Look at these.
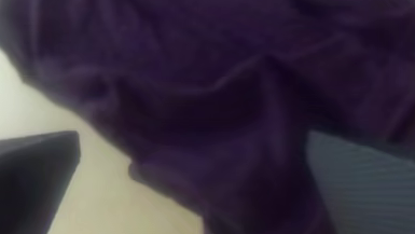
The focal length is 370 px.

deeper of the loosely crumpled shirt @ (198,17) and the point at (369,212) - The loosely crumpled shirt @ (198,17)
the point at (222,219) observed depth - 7 inches
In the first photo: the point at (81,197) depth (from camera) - 10 inches
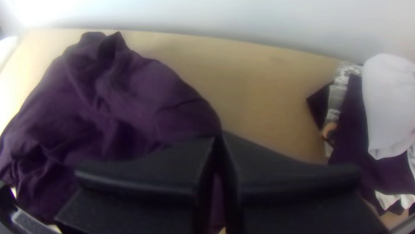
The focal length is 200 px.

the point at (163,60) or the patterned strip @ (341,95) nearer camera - The patterned strip @ (341,95)
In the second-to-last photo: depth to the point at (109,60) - 8 inches
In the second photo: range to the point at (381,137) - 7 inches
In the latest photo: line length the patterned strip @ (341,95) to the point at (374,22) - 13 inches
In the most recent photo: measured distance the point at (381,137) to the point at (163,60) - 16 inches
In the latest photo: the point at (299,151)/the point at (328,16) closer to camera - The point at (299,151)
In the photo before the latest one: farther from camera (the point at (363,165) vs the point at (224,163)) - The point at (224,163)
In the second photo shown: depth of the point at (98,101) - 12 inches
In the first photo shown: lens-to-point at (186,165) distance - 7 inches
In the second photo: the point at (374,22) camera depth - 14 inches
